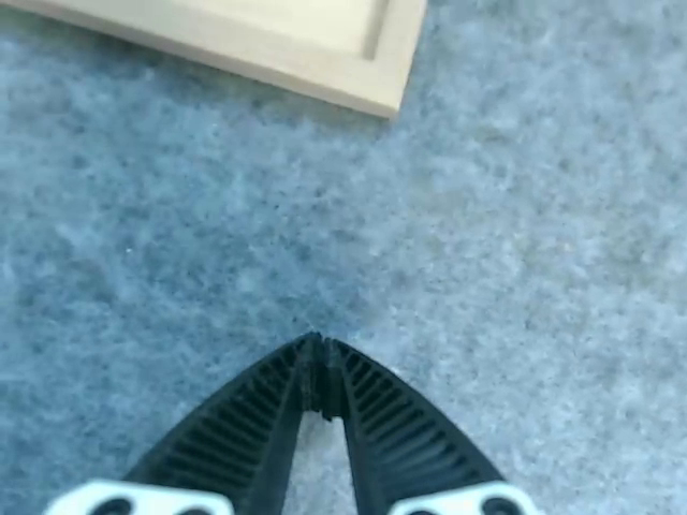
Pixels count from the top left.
Is distance camera to pixel (551, 147) smaller than 10 inches?
A) Yes
B) No
A
Determine the distance from pixel (207, 273) to pixel (347, 494).
A) 8.7 inches
B) 4.8 inches
C) 2.6 inches
C
what is distance of pixel (207, 273) to the camera
A) 10.0 inches
B) 20.6 inches
C) 42.6 inches
D) 4.8 inches
D
Looking at this photo, what's the depth of pixel (290, 293)?
A) 4.9 inches
B) 7.5 inches
A
How far does pixel (235, 99) sit from pixel (298, 136)?
A) 0.3 inches
B) 0.2 inches
C) 0.1 inches
D) 0.7 inches
D
what is distance of pixel (88, 351) to the camera
A) 2.6 inches
B) 4.7 inches
C) 8.6 inches
B
Would pixel (235, 99) be more than 6.9 inches from the camera in this shot?
A) No
B) Yes
A
Pixel (298, 136) — depth?
A) 5.0 inches
B) 15.5 inches
C) 8.8 inches
A
